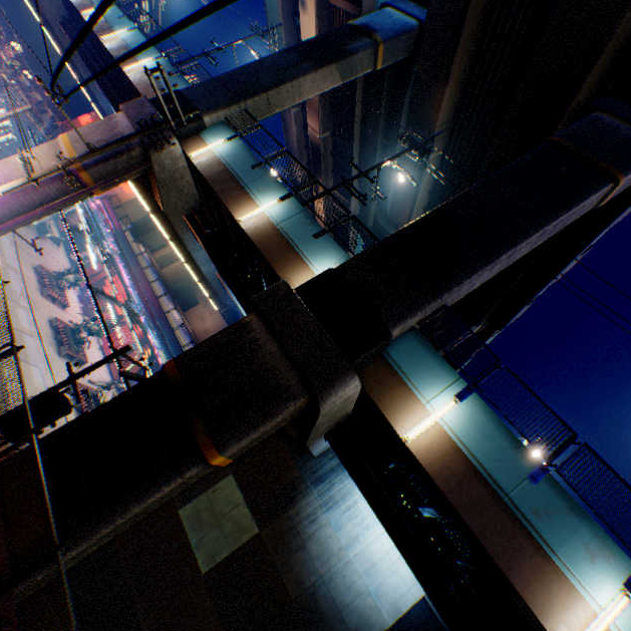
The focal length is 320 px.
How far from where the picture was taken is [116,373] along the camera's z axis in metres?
32.4

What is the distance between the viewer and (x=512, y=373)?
30.4ft

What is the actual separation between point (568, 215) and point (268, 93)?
48.2 ft

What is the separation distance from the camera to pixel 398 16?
61.7 feet

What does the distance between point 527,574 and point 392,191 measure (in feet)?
86.9

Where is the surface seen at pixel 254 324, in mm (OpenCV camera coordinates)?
(-1878, 275, 9870)

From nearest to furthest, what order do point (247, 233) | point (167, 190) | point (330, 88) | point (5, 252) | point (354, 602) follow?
point (247, 233)
point (354, 602)
point (167, 190)
point (330, 88)
point (5, 252)

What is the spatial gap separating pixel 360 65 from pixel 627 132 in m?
13.2

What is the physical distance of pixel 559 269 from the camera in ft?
59.1

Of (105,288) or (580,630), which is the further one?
(105,288)

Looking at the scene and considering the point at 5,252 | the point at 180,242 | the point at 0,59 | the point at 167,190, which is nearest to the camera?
the point at 167,190

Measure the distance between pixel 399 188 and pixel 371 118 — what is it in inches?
227

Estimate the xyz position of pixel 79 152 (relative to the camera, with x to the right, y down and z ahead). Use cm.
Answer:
(-1062, -733, 1448)

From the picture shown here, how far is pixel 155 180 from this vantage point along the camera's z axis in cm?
1573

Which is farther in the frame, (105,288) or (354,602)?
(105,288)

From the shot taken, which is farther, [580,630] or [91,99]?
[91,99]

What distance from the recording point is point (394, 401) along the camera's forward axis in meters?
9.27

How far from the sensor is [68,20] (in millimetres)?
31663

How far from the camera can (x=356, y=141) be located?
2951cm

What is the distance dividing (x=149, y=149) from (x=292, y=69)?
8.61 metres

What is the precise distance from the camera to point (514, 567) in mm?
7374

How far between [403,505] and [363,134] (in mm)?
26383

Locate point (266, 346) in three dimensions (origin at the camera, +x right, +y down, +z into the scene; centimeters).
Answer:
(-145, 92, 950)
